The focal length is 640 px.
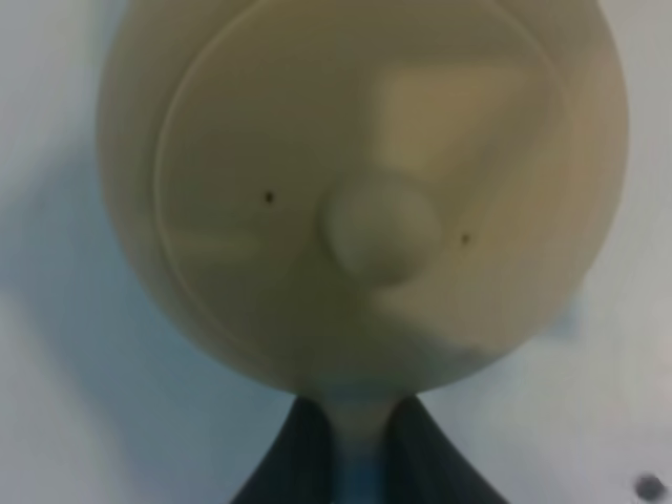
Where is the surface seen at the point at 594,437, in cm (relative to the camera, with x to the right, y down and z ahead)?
(7.9, 5.7, 19.5)

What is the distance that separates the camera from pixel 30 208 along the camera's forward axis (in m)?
0.21

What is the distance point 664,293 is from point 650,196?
0.03m

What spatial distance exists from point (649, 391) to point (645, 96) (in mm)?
84

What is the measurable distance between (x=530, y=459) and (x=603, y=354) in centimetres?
4.1

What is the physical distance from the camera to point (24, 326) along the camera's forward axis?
0.726ft

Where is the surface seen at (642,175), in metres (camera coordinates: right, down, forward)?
(0.083, -0.020, 0.175)

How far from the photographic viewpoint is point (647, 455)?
19.4 centimetres

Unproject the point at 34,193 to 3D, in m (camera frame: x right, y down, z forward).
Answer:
(-0.099, -0.018, 0.212)

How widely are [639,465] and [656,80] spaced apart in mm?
113

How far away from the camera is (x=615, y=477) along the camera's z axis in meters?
0.20

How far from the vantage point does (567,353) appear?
18.9cm

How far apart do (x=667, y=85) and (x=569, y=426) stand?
0.333 ft

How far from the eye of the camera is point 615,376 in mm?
188

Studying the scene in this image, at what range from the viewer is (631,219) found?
178mm

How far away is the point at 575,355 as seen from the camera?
0.19 metres

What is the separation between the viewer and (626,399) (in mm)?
190

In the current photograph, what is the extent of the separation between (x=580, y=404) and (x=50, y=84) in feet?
0.63
